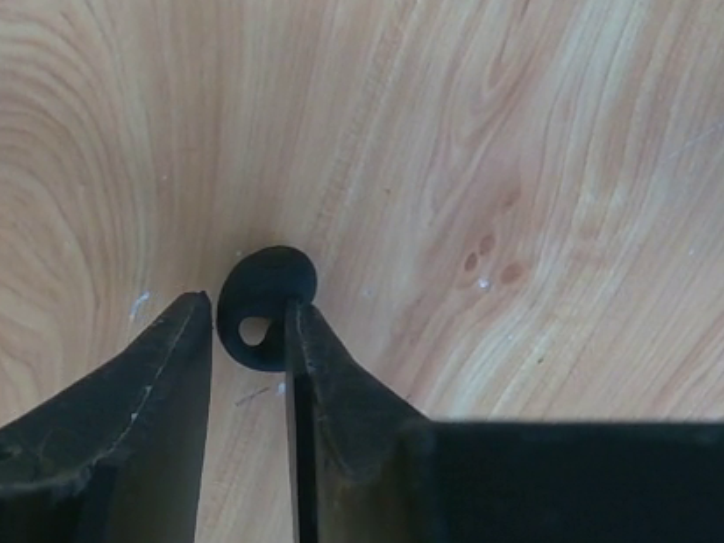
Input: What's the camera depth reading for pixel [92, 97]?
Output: approximately 0.131 meters
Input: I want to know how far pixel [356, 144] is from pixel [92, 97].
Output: approximately 0.053 meters
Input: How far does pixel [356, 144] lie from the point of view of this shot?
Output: approximately 0.153 meters
